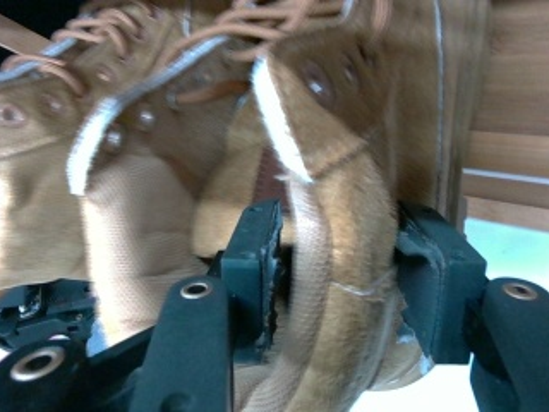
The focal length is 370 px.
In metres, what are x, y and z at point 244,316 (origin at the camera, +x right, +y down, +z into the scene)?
(-0.006, 0.022, 0.076)

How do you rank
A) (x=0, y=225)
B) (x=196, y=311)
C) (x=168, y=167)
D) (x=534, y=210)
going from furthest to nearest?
(x=534, y=210), (x=0, y=225), (x=168, y=167), (x=196, y=311)

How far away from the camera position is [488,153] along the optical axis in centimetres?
17.0

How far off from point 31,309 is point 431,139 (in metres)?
0.384

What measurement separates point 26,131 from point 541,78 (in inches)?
8.97

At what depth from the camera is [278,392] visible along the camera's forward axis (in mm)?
89

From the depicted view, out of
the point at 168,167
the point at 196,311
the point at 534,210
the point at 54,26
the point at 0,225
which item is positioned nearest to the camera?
the point at 196,311

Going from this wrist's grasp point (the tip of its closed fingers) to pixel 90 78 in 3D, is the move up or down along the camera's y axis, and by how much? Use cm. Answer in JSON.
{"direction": "up", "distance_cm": 6.4}

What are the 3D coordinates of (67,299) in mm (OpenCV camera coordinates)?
(-205, 93, 388)

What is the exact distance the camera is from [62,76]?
161 millimetres

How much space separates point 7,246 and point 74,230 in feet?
0.083

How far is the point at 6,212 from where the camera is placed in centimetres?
16.1

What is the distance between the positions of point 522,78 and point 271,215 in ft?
0.518

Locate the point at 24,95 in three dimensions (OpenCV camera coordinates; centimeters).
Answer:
(-9.6, -4.3, 15.2)

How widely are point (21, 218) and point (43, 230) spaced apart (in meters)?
0.010

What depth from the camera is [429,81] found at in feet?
0.461

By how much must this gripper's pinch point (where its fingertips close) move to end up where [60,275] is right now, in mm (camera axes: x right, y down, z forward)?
(-123, 28, 81)

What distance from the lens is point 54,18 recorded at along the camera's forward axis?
260mm

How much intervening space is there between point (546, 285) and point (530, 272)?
0.016 metres

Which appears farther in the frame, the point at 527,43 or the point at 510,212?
the point at 510,212

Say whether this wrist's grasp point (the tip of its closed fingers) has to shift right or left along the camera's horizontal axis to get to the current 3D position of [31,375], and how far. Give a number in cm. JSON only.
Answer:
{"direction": "left", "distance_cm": 5.3}

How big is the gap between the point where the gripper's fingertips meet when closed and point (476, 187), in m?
0.283

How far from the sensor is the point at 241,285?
0.075 m

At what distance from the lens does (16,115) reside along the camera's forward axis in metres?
0.152

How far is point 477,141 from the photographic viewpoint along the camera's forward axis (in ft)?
0.570

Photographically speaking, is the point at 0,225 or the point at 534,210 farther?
the point at 534,210

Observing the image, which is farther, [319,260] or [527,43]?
[527,43]
